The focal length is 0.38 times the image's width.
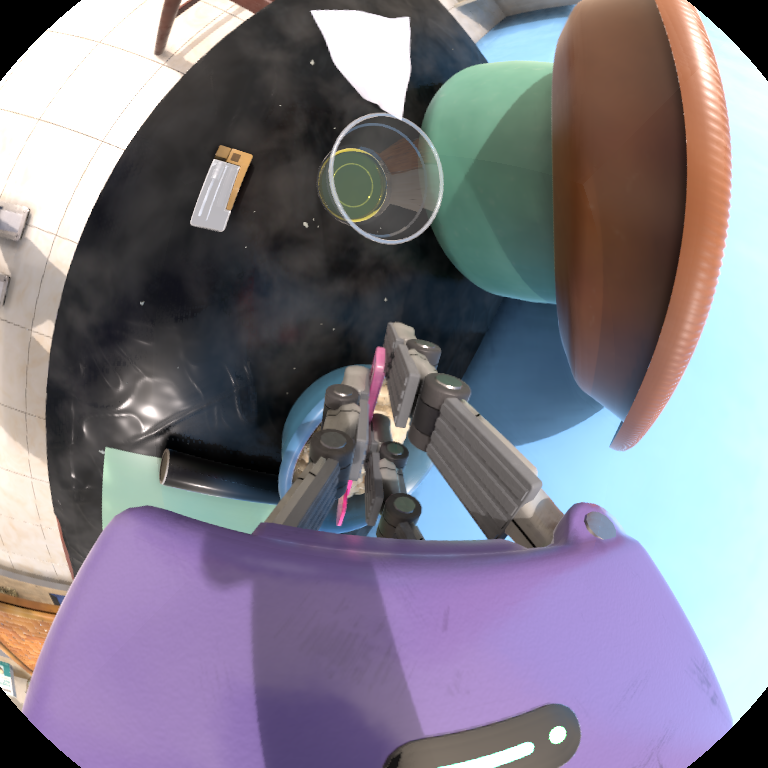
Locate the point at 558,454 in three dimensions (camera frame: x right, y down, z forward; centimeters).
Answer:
(23.2, 9.4, 33.7)

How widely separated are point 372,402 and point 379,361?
0.078ft

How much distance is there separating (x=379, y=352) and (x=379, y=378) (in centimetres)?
1.3

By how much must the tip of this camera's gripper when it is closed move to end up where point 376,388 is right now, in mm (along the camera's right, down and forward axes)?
(3, -6, -8)

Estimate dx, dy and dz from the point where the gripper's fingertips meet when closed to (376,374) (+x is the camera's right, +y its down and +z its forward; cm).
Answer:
(0.3, -1.3, -1.4)

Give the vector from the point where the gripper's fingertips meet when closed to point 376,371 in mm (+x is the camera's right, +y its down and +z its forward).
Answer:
(3, -14, -15)

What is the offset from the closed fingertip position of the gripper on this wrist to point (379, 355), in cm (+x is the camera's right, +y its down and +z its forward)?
(0.4, -2.2, -1.1)

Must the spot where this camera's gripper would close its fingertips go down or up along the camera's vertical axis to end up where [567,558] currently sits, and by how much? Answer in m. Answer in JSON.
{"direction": "down", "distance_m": 0.016}

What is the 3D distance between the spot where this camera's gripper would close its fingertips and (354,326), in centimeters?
16.8

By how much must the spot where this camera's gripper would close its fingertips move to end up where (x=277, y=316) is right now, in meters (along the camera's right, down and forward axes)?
(-0.087, -0.068, 0.096)

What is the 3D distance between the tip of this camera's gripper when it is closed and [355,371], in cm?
1.7

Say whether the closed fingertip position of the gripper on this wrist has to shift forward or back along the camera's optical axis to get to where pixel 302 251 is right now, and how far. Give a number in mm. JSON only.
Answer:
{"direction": "forward", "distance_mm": 83}

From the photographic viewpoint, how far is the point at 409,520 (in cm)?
10.3

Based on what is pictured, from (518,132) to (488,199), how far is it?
0.064 metres

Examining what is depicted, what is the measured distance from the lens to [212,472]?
0.232 metres

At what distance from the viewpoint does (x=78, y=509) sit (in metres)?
0.164

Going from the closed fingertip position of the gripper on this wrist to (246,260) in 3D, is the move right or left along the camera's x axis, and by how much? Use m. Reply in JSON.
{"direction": "left", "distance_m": 0.103}

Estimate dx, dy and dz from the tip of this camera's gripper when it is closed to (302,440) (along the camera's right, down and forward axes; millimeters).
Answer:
(-54, 33, 62)

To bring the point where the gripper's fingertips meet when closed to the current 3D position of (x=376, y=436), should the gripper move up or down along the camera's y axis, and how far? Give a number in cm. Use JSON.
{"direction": "down", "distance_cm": 1.8}

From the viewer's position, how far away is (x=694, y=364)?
0.743 ft
